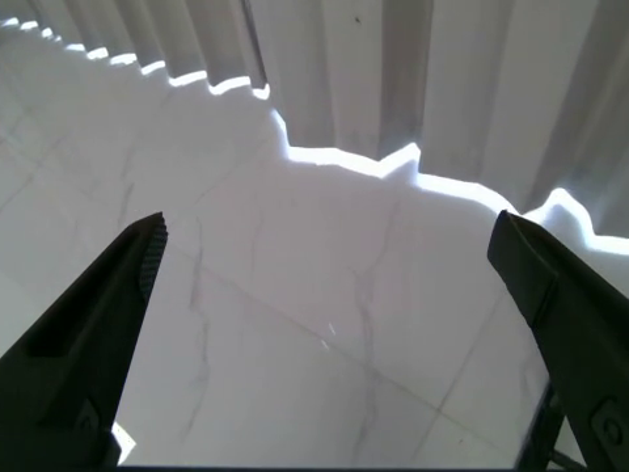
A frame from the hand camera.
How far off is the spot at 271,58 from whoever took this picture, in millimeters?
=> Depth: 1087mm.
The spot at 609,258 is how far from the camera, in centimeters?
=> Looks like 85.0cm.
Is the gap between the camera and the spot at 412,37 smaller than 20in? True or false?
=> False
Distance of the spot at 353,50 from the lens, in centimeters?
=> Approximately 90.2cm.
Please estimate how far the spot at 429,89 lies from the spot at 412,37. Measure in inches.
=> Roughly 4.2in.
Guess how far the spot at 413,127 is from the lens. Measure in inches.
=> It's 39.9in away.
